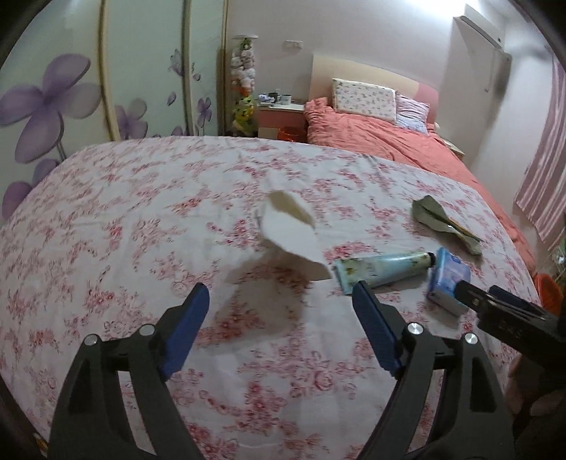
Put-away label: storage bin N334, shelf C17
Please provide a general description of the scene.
The photograph shows a bright room furnished for sleeping, with large panels bearing purple flowers along the left side. Several small items, including a white object and a greenish cylindrical one, lie on a floral-patterned surface in the foreground. Black gripper parts are visible along the lower edge.

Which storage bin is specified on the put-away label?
Storage bin N334

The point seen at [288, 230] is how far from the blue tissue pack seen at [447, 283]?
17.1 centimeters.

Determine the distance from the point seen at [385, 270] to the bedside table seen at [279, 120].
188.2 centimeters.

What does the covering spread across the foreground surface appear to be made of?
Printed fabric

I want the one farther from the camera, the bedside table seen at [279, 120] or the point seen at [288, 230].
The bedside table.

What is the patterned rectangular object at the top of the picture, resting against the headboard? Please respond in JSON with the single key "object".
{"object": "pillow"}

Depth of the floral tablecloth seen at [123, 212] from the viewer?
23.1 centimeters.

